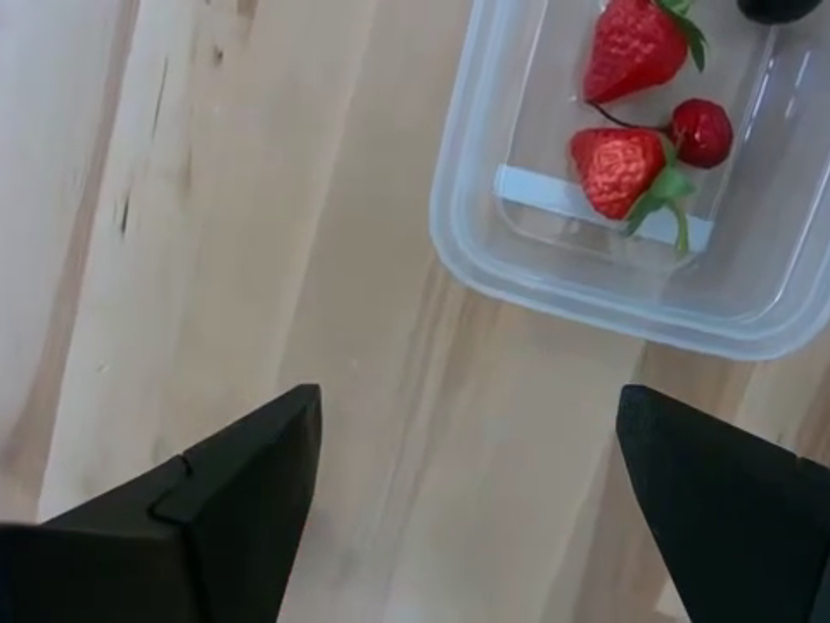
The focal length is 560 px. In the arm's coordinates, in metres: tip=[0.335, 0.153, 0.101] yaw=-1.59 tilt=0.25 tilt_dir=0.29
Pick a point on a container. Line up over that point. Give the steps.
Container: pixel (817, 80)
Going straight down, the gripper lands at: (481, 332)
Gap right in the picture ≈ 0.122 m
Gap up in the picture ≈ 0.093 m
Picture right, in the arm's axes = (cos(yaw), sin(yaw)) = (cos(-1.59), sin(-1.59)) = (-0.019, -1.000)
Picture up, in the arm's axes = (-sin(yaw), cos(yaw)) = (1.000, -0.019)
Move = gap right × picture right + gap up × picture up = 0.122 × (-0.019, -1.000) + 0.093 × (1.000, -0.019) = (0.091, -0.124) m
Target = tip + move = (0.335, 0.153) + (0.091, -0.124) = (0.426, 0.029) m
Length of the move = √(0.091² + (-0.124)²) = 0.154 m
Lined up to begin with (within 0.02 m)? 0.154 ≥ 0.02, so no
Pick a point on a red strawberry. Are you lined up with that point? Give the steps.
Red strawberry: pixel (701, 132)
Going straight down, the gripper lands at: (481, 332)
Gap right in the picture ≈ 0.076 m
Gap up in the picture ≈ 0.072 m
Picture right, in the arm's axes = (cos(yaw), sin(yaw)) = (cos(-1.59), sin(-1.59)) = (-0.019, -1.000)
Picture up, in the arm's axes = (-sin(yaw), cos(yaw)) = (1.000, -0.019)
Move = gap right × picture right + gap up × picture up = 0.076 × (-0.019, -1.000) + 0.072 × (1.000, -0.019) = (0.071, -0.077) m
Target = tip + move = (0.335, 0.153) + (0.071, -0.077) = (0.406, 0.076) m
Length of the move = √(0.071² + (-0.077)²) = 0.105 m
Lined up (within 0.02 m)? 0.105 ≥ 0.02, so no
